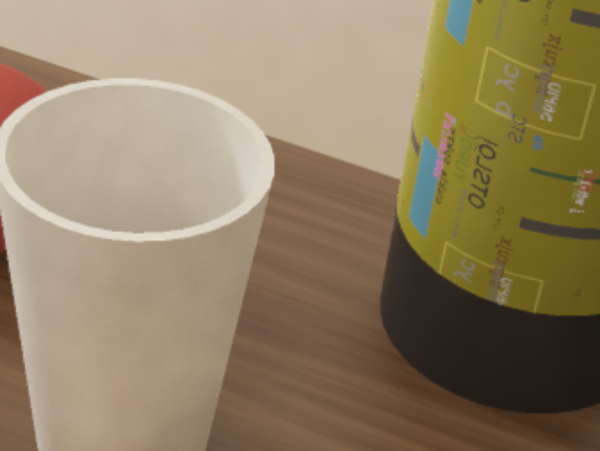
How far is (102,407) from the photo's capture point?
39.5 centimetres

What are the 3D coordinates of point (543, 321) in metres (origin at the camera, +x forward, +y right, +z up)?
(0.445, 0.071, -0.028)

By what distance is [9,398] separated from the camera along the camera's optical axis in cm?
44.9

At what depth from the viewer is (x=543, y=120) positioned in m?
0.406

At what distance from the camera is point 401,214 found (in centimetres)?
46.9

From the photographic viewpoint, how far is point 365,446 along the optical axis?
449 millimetres

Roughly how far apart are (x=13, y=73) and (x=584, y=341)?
19.5 centimetres

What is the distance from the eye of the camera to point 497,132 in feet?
1.363

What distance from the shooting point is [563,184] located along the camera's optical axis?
1.364ft

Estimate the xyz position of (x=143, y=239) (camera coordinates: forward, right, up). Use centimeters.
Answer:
(35.5, -3.6, -0.3)

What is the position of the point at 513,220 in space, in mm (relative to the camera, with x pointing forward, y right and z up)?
(427, 60, 1)

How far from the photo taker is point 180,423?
1.338 ft

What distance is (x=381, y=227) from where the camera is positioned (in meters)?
0.535
